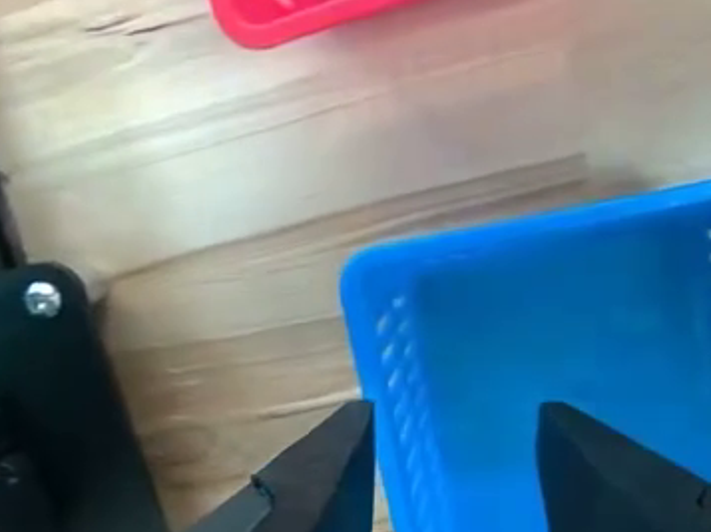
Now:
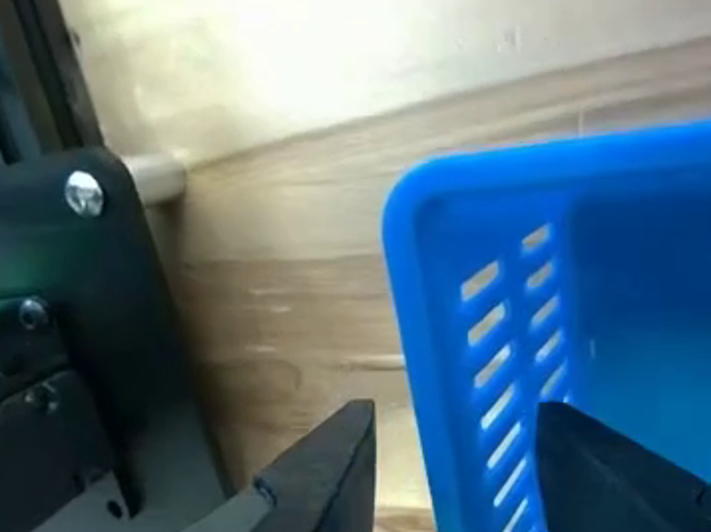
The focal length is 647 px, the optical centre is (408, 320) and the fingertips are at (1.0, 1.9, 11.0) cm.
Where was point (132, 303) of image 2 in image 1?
[78, 388]
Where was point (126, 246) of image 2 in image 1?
[79, 338]
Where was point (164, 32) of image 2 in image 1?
[87, 174]
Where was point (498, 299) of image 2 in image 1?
[391, 338]
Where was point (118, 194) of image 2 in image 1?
[72, 297]
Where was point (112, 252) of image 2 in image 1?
[61, 346]
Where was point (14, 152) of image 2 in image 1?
out of view
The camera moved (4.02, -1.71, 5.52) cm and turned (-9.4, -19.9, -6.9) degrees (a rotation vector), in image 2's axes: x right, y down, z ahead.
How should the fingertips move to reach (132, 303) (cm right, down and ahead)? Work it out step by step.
In image 1: (78, 388)
Lens distortion: small
Without the rotation = (78, 388) rotated by (9.4, 19.9, 6.9) degrees = (328, 256)
Parallax in x = 328 - 132 = 196 px
Pixels from centre = 328 - 408 = -80 px
Depth = (focal length · move right - pixels from centre · move ahead) / parallax = (647 · 4.02 - (-80) · 5.52) / 196 = (2600.94 - (-441.6)) / 196 = 3042.54 / 196 = 15.5 cm
Right of the camera = (x - centre x) · depth / focal length = (132 - 408) · 15.5 / 647 = -6.6 cm
Down from the camera = (y - centre y) · depth / focal length = (303 - 320) · 15.5 / 647 = -0.4 cm
From the fingertips = (right, down, depth) - fingertips = (-6.6, -0.4, 15.5) - (1.0, 1.9, 11.0) = (-7.6, -2.3, 4.5) cm
Would closing now pinch that exact spot? no
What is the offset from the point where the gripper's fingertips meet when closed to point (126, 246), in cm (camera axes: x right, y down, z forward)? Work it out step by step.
In image 1: (79, 338)
Lens distortion: small
Without the rotation = (79, 338) rotated by (9.4, 19.9, 6.9) degrees = (332, 211)
Parallax in x = 332 - 126 = 206 px
Pixels from centre = 332 - 408 = -76 px
Depth = (focal length · move right - pixels from centre · move ahead) / parallax = (647 · 4.02 - (-76) · 5.52) / 206 = (2600.94 - (-419.52)) / 206 = 3020.46 / 206 = 14.7 cm
Right of the camera = (x - centre x) · depth / focal length = (126 - 408) · 14.7 / 647 = -6.4 cm
Down from the camera = (y - centre y) · depth / focal length = (246 - 320) · 14.7 / 647 = -1.7 cm
From the fingertips = (right, down, depth) - fingertips = (-6.4, -1.7, 14.7) - (1.0, 1.9, 11.0) = (-7.4, -3.6, 3.7) cm
Would closing now pinch that exact spot? no
